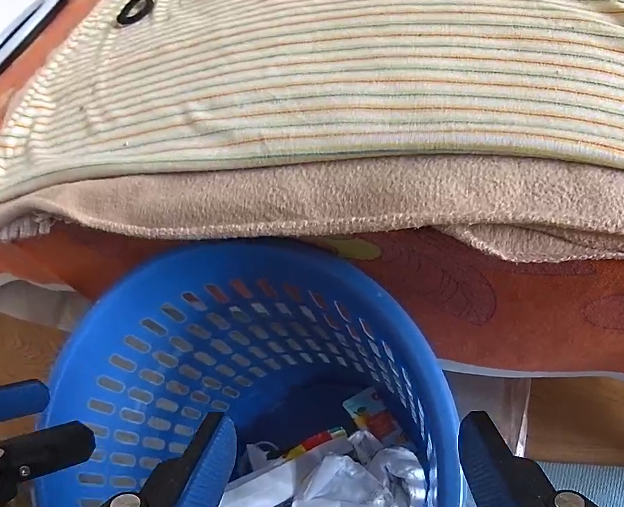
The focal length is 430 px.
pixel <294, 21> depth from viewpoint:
0.21 m.
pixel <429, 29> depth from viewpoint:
0.18 m.
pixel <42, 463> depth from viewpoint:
0.13 m.
